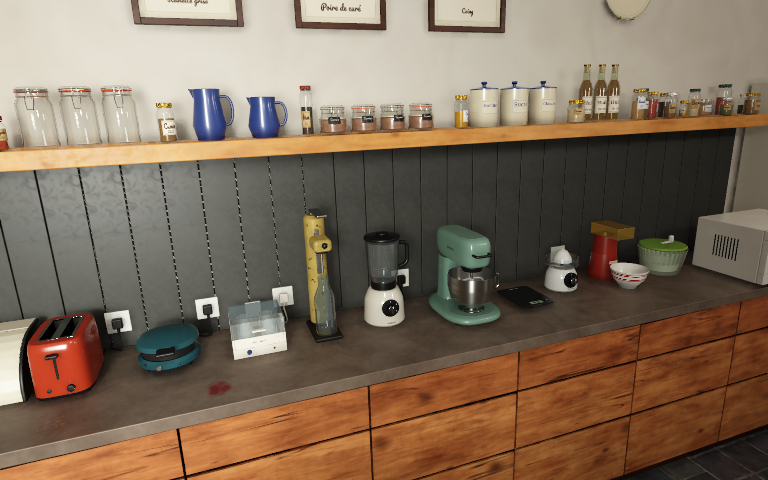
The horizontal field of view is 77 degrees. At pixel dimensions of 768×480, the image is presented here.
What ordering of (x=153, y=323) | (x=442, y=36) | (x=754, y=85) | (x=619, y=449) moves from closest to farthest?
(x=153, y=323), (x=442, y=36), (x=619, y=449), (x=754, y=85)

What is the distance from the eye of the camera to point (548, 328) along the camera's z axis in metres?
1.922

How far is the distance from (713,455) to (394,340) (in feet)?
6.299

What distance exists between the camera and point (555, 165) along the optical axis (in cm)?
238.0

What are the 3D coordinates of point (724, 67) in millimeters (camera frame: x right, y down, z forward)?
(1836, -930, 2628)

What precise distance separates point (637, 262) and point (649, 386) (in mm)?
761

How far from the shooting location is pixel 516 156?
2.291m

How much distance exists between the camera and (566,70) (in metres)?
2.292

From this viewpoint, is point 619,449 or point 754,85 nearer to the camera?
point 619,449

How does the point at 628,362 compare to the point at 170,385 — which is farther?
the point at 628,362

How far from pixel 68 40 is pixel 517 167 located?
6.041 ft

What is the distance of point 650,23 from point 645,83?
28.1cm

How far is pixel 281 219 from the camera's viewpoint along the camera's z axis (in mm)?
1978

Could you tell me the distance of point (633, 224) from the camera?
2647 mm

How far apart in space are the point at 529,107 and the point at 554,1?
1.654ft

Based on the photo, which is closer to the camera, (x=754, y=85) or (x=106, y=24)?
(x=106, y=24)

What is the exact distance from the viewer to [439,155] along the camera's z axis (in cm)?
215.3

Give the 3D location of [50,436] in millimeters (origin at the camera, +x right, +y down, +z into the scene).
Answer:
(-934, 550, 1364)

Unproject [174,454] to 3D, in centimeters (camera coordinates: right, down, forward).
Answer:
(-63.7, 65.3, 148.2)

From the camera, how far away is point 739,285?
2.300 meters

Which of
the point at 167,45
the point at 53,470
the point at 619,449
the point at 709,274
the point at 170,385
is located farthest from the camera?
the point at 709,274

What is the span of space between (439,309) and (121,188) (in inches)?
51.64

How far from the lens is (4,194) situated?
64.40 inches
